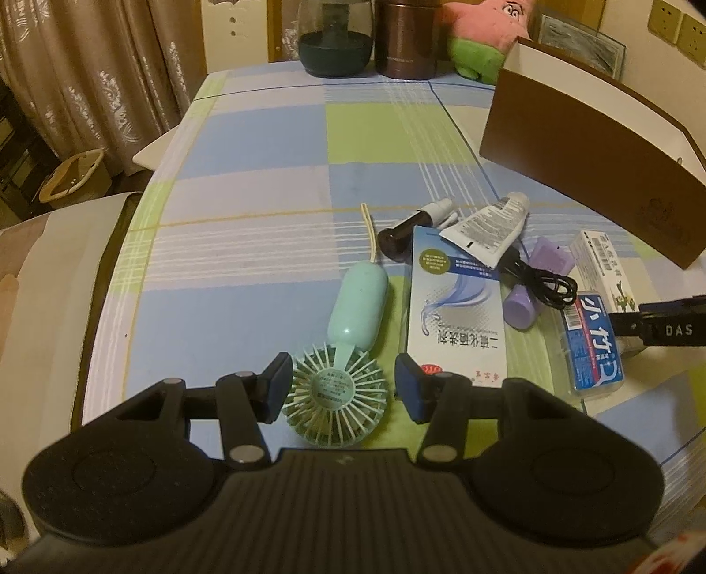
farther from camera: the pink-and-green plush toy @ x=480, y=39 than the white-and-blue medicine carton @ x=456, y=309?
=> yes
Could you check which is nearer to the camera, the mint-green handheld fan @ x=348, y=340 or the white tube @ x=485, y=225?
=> mint-green handheld fan
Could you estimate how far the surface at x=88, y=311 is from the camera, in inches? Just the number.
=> 20.9
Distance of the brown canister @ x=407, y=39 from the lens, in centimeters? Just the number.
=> 40.9
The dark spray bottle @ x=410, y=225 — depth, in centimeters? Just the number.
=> 25.7
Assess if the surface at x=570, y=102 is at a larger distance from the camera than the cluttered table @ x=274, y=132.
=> no
